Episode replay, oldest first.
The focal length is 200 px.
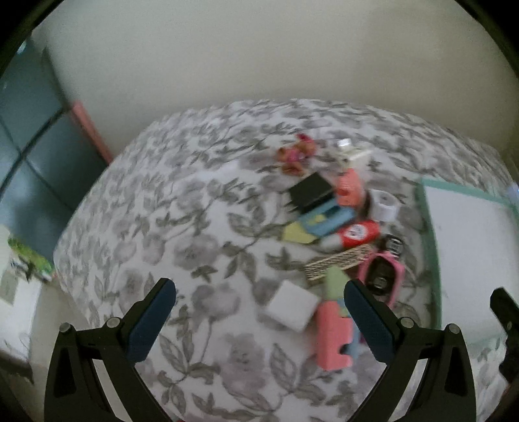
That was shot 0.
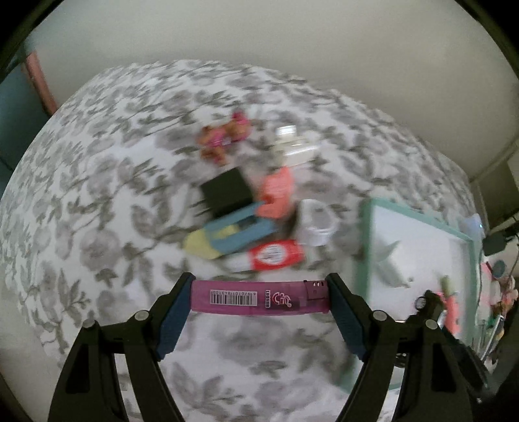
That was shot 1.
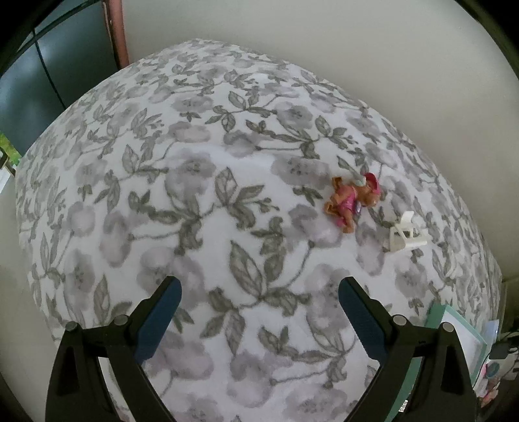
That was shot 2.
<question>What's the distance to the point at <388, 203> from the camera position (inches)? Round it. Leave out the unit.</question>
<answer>9</answer>
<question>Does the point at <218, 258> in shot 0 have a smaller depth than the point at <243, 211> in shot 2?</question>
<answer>No.</answer>
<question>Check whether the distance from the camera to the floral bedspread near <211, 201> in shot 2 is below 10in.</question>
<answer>Yes.</answer>
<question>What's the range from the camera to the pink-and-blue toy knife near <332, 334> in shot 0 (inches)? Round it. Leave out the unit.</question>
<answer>6</answer>
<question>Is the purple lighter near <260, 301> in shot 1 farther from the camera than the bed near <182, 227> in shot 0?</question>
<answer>No.</answer>
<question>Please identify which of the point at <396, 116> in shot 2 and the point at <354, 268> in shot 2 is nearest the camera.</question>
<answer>point at <354, 268> in shot 2</answer>
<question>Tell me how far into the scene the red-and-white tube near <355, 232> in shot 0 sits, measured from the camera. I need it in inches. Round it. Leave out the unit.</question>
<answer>8</answer>
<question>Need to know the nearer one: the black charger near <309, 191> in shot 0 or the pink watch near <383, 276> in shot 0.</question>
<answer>pink watch</answer>
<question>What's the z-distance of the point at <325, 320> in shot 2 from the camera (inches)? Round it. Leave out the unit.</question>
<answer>7</answer>
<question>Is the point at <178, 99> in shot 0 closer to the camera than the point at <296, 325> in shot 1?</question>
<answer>No.</answer>
